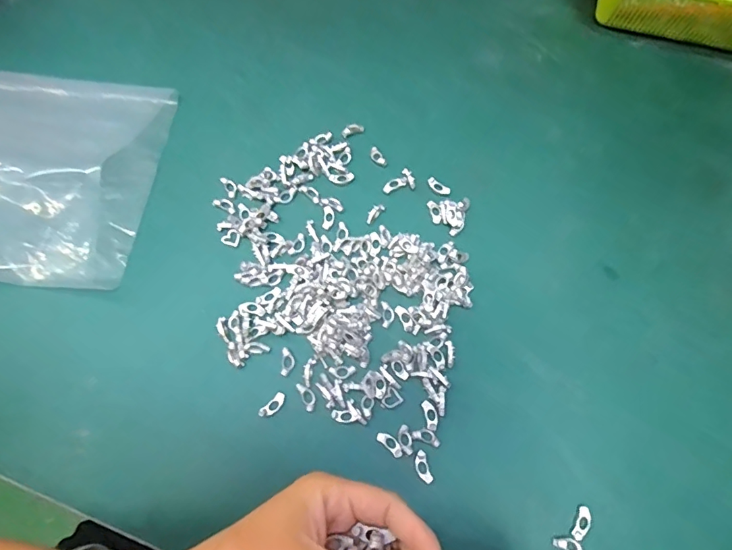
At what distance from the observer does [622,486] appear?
1.071ft

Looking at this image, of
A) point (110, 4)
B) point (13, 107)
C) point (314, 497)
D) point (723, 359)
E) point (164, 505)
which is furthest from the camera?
point (110, 4)

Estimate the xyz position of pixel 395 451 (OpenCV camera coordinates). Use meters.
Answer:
(0.021, 0.124, 0.330)

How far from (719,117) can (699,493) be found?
0.320 meters

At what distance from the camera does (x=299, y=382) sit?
348 millimetres

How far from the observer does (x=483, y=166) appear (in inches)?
16.50

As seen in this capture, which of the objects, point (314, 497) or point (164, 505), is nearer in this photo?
point (314, 497)

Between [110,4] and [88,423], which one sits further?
[110,4]

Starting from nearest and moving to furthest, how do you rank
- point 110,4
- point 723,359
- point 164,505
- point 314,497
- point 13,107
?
point 314,497 < point 164,505 < point 723,359 < point 13,107 < point 110,4

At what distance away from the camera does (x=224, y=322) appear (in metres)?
0.363

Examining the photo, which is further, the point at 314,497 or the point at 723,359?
the point at 723,359

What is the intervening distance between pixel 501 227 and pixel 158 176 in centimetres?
29.8

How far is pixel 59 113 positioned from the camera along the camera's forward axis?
1.386 feet

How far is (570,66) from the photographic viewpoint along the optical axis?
457 mm

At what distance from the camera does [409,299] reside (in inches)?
14.70

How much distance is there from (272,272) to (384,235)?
0.096 meters

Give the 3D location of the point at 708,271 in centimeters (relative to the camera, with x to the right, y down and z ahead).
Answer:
(26.8, -0.2, 38.2)

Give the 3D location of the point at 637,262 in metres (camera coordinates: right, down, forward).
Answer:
(0.217, -0.010, 0.388)

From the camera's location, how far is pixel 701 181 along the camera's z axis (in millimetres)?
413

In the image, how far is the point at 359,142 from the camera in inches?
16.91

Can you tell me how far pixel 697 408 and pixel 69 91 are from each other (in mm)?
586

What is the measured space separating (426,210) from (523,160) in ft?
0.324

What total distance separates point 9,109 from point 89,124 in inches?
2.78
